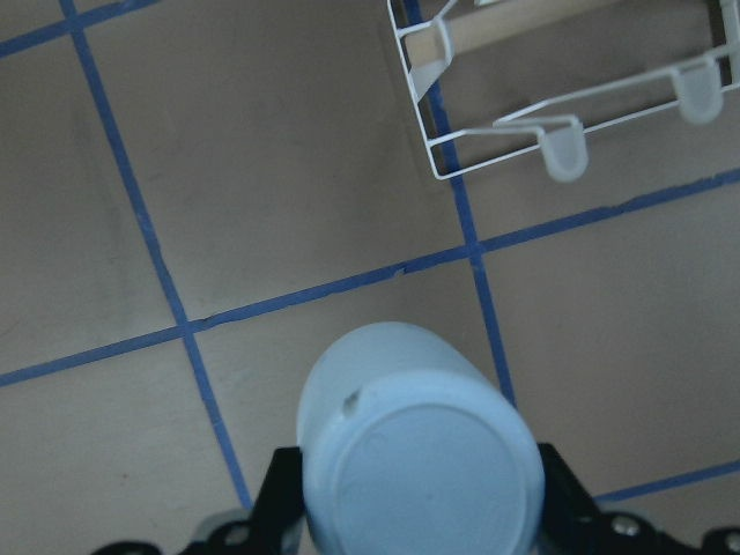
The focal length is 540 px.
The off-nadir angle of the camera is 12 degrees.
